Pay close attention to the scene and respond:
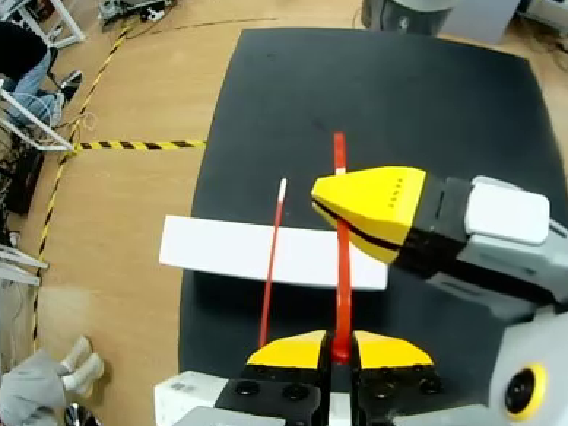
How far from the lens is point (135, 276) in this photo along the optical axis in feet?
4.343

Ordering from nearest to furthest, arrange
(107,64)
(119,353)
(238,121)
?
(238,121) → (119,353) → (107,64)

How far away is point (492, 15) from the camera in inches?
46.93

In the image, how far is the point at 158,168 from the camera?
1459 millimetres

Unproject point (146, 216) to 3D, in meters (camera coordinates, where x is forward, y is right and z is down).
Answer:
(1.396, -0.669, 0.023)

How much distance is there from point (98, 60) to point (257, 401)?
8.515ft

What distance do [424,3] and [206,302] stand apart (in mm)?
741

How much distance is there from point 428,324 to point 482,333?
94mm

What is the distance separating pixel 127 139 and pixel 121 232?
1.725ft

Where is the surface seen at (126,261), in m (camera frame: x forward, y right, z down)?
(1.350, -0.772, 0.236)

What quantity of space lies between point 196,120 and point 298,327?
133.6 cm

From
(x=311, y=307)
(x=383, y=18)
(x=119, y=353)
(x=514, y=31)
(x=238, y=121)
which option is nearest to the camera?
(x=311, y=307)

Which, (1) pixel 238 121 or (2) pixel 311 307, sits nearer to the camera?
(2) pixel 311 307

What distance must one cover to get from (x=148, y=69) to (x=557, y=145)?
2067 mm

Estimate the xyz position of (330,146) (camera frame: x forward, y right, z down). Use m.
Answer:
(0.498, 0.075, -0.109)

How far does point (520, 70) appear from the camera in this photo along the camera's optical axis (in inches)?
19.27

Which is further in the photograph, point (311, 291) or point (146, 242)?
point (146, 242)

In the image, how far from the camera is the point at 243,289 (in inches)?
17.96

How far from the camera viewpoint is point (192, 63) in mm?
1640

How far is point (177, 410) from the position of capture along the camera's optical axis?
0.313m

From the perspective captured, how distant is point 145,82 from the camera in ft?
5.459

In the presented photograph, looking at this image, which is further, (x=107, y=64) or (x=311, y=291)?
(x=107, y=64)

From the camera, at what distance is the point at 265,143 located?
516 millimetres
